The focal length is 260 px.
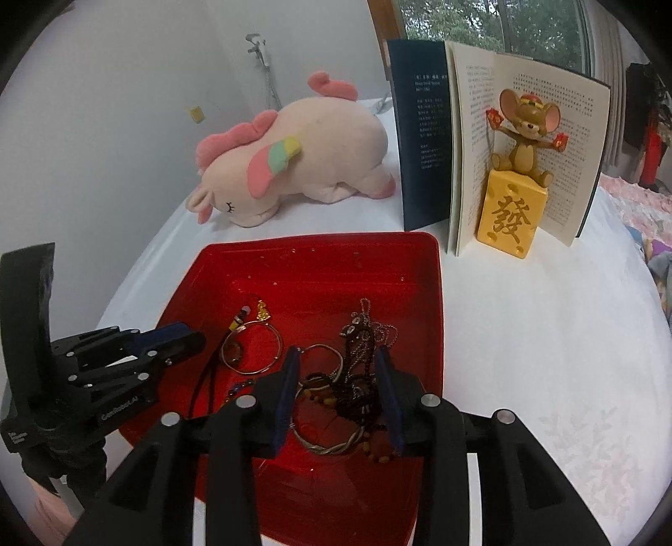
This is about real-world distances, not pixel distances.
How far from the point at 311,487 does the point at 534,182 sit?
0.33 meters

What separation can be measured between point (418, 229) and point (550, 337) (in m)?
0.19

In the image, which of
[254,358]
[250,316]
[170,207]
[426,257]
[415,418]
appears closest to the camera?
[415,418]

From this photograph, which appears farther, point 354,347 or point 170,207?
point 170,207

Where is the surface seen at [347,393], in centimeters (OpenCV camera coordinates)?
(0.9, 8.3, 18.8)

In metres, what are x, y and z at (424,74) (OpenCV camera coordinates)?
(0.078, -0.185, 0.159)

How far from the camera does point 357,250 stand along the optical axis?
0.748 ft

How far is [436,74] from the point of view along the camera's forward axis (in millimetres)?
159

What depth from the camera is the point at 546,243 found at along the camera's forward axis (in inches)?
9.18

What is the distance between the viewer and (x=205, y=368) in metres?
0.24

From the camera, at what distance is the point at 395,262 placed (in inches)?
8.93

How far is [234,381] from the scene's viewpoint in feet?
0.75

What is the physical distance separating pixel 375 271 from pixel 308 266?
6.7 centimetres

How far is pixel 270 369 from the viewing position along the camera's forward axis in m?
0.23

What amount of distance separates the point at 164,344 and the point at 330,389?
13.0 cm

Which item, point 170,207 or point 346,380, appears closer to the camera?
point 346,380

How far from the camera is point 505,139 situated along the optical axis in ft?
0.59

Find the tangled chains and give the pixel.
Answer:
(357, 378)
